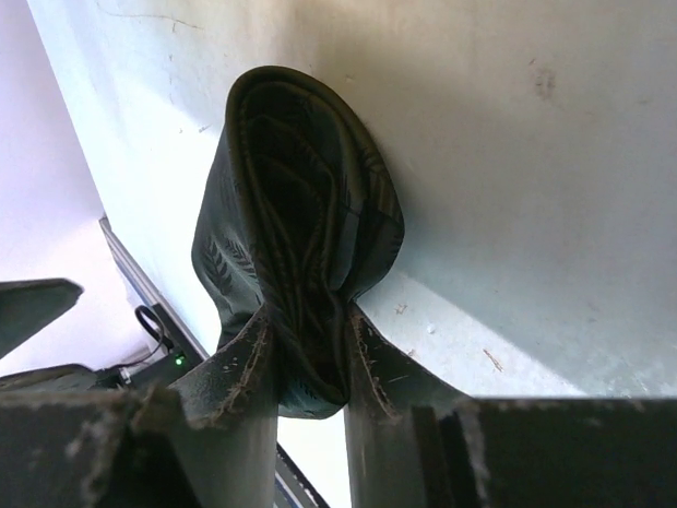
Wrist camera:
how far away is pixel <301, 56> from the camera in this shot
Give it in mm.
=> 146
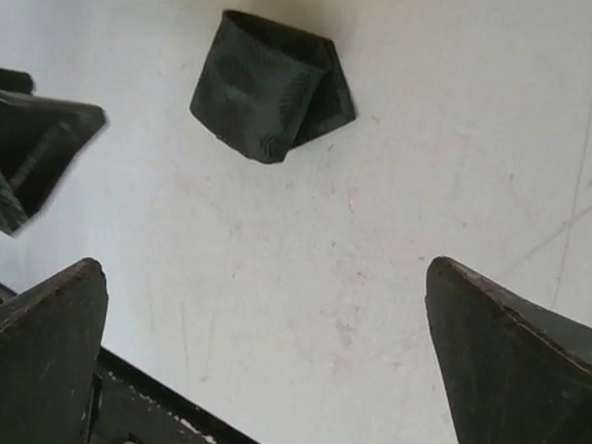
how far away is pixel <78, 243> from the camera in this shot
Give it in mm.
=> 547
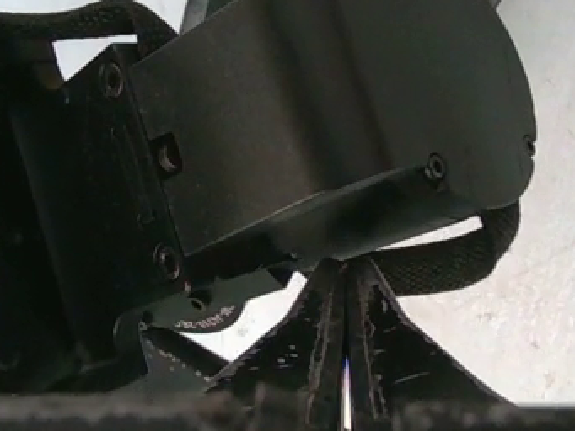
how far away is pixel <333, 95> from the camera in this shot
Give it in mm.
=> 112
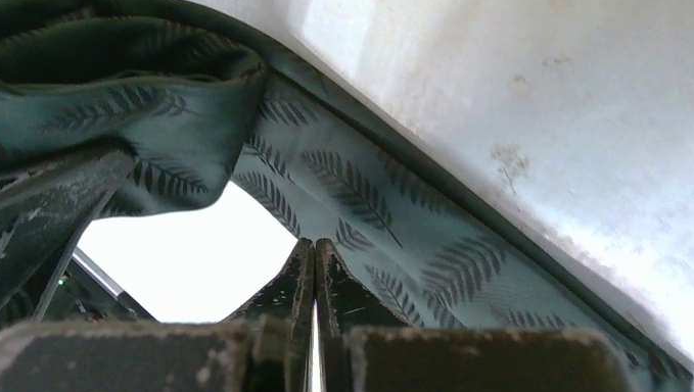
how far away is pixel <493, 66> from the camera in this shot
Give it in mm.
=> 115
